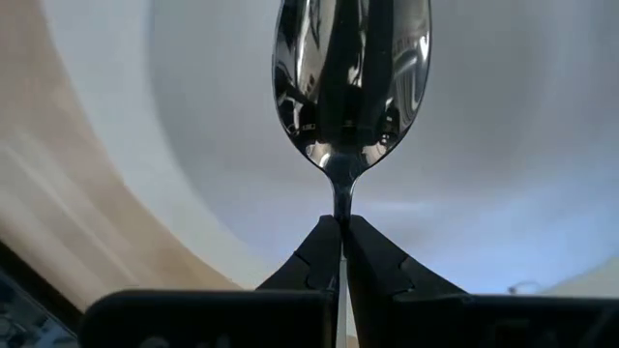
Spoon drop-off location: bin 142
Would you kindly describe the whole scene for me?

A shiny silver spoon is held between two dark gripper fingers at the bottom of the view. Behind it is a blurry, round white surface, like a plate or bowl, with a light brown, wood-like surface to the left. A dark area is visible in the lower left corner.

Range to the point at (125, 211)?

Approximately 0.248 metres.

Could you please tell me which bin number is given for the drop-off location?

Bin 142

How far back from the lens is the metal spoon @ (349, 87)?

Approximately 0.088 metres.

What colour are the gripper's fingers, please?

Black

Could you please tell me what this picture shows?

A black gripper is holding a shiny metal spoon by its handle above a round white surface that looks like a plate or bowl.

